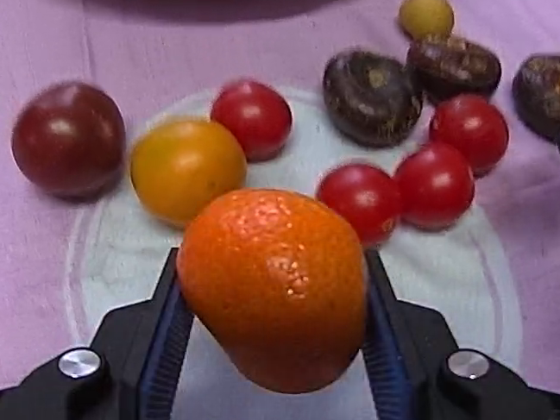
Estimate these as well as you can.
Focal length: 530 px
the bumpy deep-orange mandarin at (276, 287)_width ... 3.3 cm
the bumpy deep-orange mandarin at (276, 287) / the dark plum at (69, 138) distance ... 10.6 cm
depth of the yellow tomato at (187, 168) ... 16.4 cm
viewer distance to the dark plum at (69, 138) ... 16.6 cm
